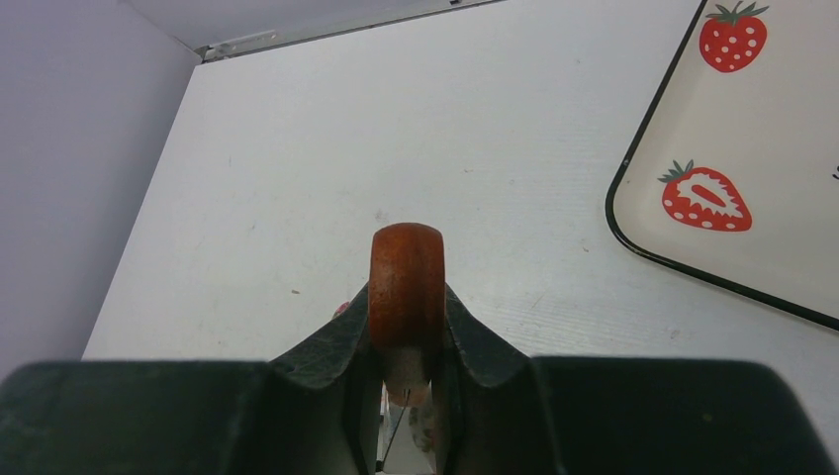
Question: Ignore everything else; how wide is the wooden roller?
Answer: 0.015 m

Question: The white strawberry tray at (723, 200) is how far from the wooden roller at (406, 287)?
Answer: 0.317 m

